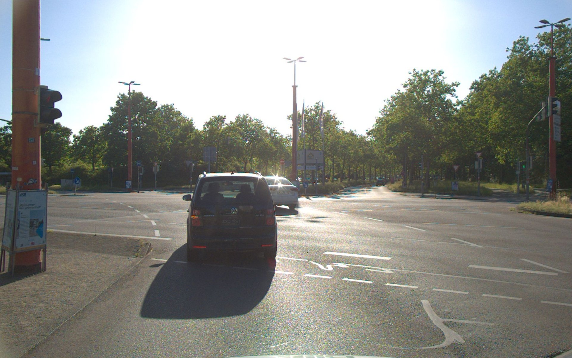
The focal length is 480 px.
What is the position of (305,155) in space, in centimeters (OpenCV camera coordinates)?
(169, -227, 5502)

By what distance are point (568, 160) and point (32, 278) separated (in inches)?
2295

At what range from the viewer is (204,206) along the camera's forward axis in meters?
8.22

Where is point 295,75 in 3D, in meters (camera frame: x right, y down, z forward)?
(0.45, -9.36, 47.07)

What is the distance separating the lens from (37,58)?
25.6ft

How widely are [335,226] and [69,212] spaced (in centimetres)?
1262

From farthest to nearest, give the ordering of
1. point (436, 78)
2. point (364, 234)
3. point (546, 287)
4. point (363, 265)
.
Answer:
point (436, 78)
point (364, 234)
point (363, 265)
point (546, 287)

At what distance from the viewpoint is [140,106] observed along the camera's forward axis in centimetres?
7458

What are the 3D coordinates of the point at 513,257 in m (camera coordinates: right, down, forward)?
(4.43, 1.54, 9.57)

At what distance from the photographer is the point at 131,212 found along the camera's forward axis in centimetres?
2092

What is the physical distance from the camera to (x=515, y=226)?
1479 cm

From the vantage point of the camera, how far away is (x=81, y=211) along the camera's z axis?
856 inches

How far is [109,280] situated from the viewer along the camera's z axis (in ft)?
23.6

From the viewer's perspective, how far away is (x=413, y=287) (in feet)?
23.1

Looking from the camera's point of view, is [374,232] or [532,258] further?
[374,232]

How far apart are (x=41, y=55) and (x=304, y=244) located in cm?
655

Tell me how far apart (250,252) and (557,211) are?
565 inches

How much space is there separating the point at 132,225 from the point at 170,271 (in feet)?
26.4

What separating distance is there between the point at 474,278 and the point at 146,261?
579cm

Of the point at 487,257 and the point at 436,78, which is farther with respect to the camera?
the point at 436,78

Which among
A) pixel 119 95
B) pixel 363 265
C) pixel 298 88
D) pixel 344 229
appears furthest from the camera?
pixel 119 95

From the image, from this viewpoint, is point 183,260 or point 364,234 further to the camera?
point 364,234

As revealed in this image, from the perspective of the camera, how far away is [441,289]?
690 cm
